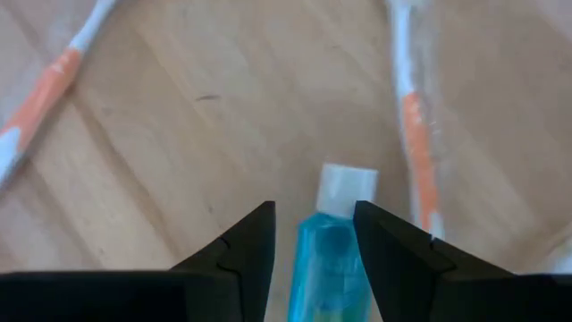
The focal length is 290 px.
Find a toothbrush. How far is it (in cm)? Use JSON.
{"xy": [21, 128], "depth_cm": 15.2}
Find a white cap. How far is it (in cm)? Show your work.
Position in the image: (349, 183)
Opposite edges: (319, 187), (374, 196)
Span in the image = √((374 - 319)² + (196 - 187)²) = 56 px
Real span ≈ 2.2 cm
Depth = focal length · real span / span in the image = 290 · 2.2 / 56 = 11.4 cm
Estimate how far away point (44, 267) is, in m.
0.162
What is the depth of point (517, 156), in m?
0.117
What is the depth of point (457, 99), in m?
0.119
